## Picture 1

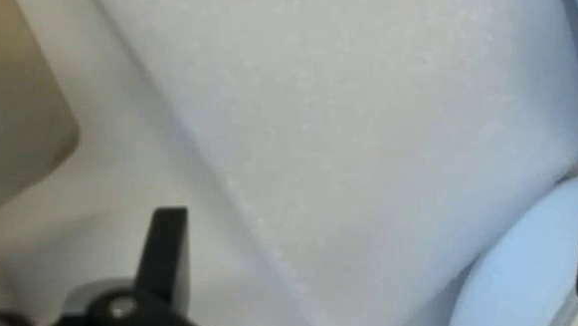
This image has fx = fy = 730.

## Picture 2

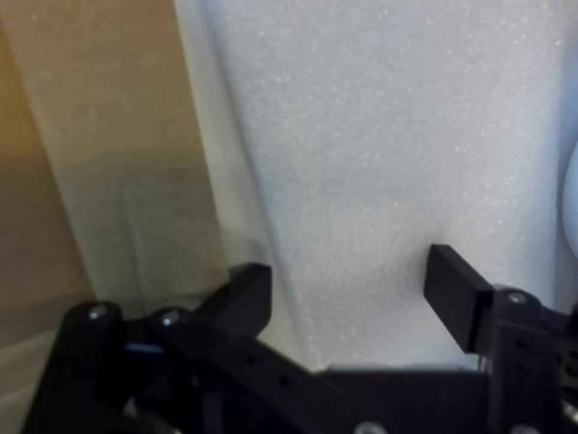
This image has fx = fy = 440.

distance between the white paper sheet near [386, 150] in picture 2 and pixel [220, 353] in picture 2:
9.0 centimetres
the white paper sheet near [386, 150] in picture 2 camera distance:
15.3 centimetres
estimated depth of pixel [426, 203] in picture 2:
16.7 centimetres
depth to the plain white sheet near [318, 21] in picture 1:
18.7 centimetres
